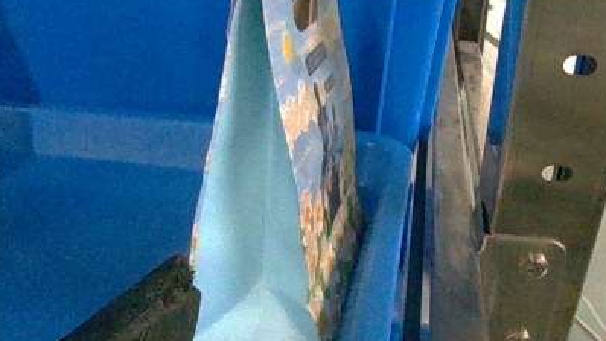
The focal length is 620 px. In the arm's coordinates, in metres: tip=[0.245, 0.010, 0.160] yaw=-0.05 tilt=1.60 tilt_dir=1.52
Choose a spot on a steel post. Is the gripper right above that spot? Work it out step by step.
Steel post: pixel (596, 66)
Spot straight below the gripper: below the image
Error right in the image: about 0.068 m
Error up in the image: about 0.144 m
Image right, in the arm's axes = (cos(yaw), sin(yaw)) = (cos(-0.05), sin(-0.05)) = (0.999, -0.050)
Image up, in the arm's axes = (-sin(yaw), cos(yaw)) = (0.050, 0.999)
Move = error right * image right + error up * image up = 0.068 * (0.999, -0.050) + 0.144 * (0.050, 0.999) = (0.075, 0.140) m
Target = tip + move = (0.245, 0.010) + (0.075, 0.140) = (0.320, 0.150) m
Length of the move = sqrt(0.075^2 + 0.140^2) = 0.159 m
Lined up (within 0.02 m)? 0.159 >= 0.02, so no
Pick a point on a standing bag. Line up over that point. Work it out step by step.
Standing bag: pixel (274, 159)
Spot straight below the gripper: below the image
Error right in the image: about -0.050 m
Error up in the image: about 0.109 m
Image right, in the arm's axes = (cos(yaw), sin(yaw)) = (cos(-0.05), sin(-0.05)) = (0.999, -0.050)
Image up, in the arm's axes = (-sin(yaw), cos(yaw)) = (0.050, 0.999)
Move = error right * image right + error up * image up = -0.050 * (0.999, -0.050) + 0.109 * (0.050, 0.999) = (-0.044, 0.111) m
Target = tip + move = (0.245, 0.010) + (-0.044, 0.111) = (0.201, 0.121) m
Length of the move = sqrt((-0.044)^2 + 0.111^2) = 0.119 m
Lined up before the move (within 0.02 m)? 0.119 >= 0.02, so no
